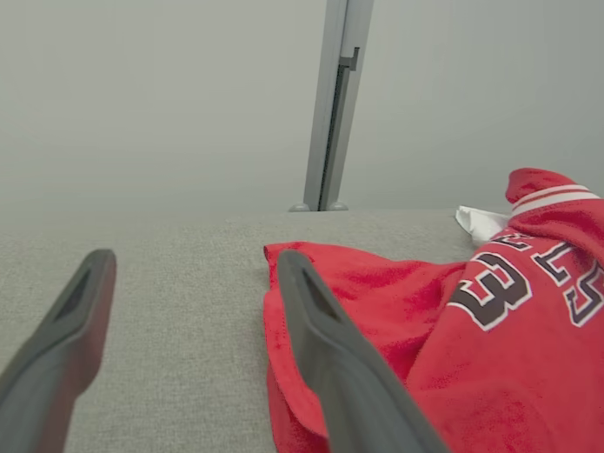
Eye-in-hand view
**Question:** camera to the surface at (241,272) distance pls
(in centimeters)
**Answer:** 33.9

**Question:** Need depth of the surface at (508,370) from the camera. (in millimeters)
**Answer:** 254

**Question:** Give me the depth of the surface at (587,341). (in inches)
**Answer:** 11.4

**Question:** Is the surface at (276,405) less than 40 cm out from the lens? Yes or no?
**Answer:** Yes.

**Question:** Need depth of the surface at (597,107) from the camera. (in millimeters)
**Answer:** 841

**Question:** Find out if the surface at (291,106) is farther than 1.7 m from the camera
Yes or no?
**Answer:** No.

